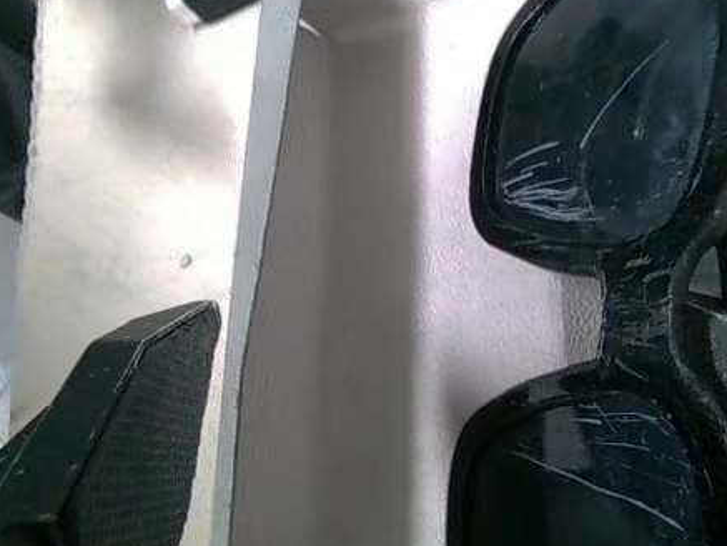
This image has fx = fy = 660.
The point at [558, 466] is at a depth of 0.10 m.
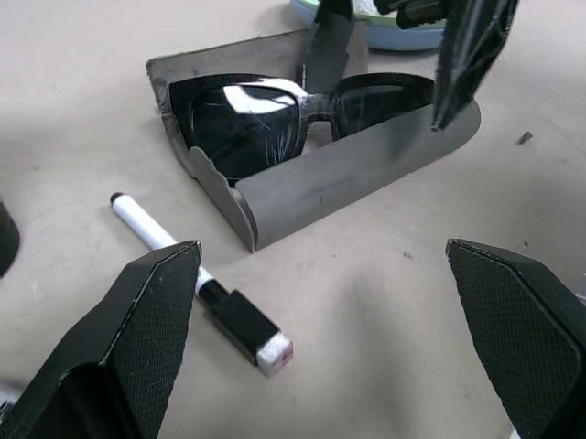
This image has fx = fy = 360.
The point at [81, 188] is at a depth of 0.19 m.
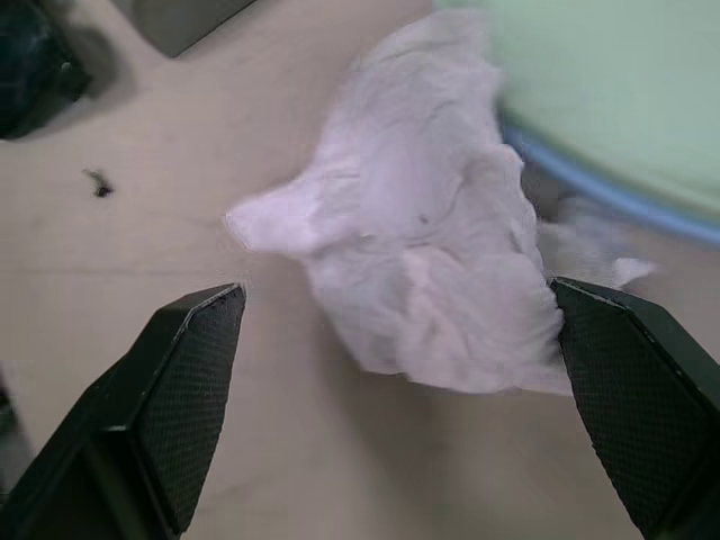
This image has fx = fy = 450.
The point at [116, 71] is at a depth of 0.20 m.
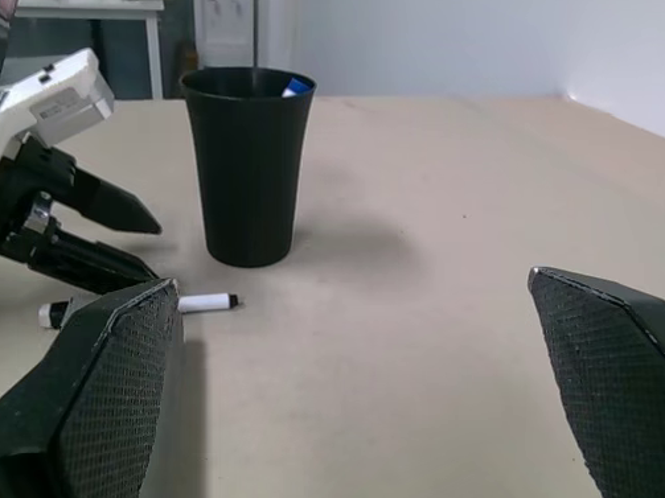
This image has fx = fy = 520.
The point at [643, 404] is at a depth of 0.07 m.
